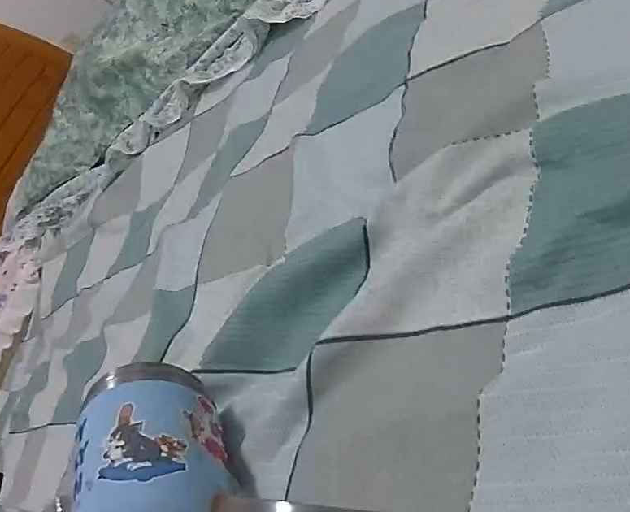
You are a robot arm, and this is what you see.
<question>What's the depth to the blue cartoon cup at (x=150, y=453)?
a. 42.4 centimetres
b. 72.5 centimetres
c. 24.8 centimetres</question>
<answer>c</answer>
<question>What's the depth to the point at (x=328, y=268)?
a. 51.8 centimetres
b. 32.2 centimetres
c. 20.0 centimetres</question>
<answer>b</answer>
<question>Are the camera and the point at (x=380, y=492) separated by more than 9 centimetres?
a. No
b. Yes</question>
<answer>b</answer>
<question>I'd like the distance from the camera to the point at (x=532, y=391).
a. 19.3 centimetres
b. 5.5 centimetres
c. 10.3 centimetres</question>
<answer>a</answer>
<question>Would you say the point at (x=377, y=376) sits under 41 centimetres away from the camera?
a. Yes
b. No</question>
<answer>a</answer>
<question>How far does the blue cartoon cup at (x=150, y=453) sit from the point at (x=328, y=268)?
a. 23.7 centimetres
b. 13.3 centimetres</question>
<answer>b</answer>
